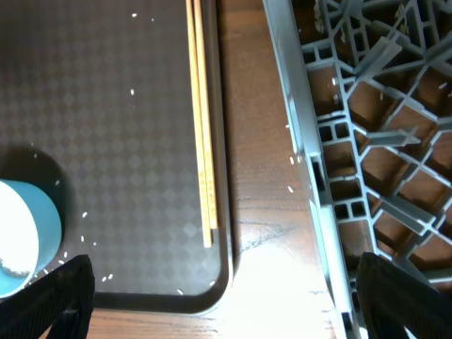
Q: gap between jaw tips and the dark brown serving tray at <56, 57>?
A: 323 millimeters.
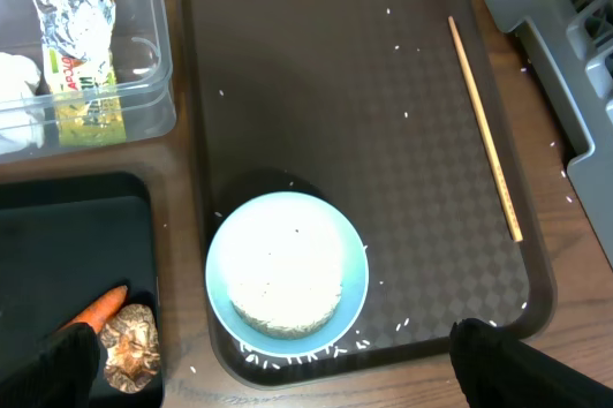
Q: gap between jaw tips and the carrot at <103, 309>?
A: 231 millimeters.
